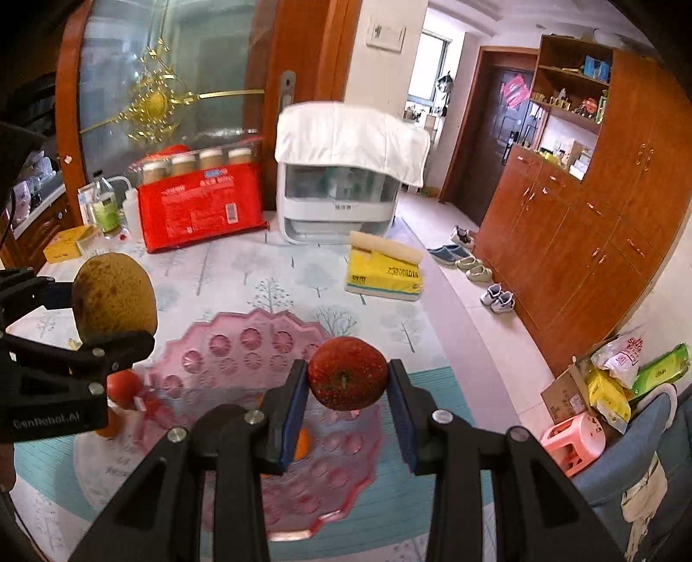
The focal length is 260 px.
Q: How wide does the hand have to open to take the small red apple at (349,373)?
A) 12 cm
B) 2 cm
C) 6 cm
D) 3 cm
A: D
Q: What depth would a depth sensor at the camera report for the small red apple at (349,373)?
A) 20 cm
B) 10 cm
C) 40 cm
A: B
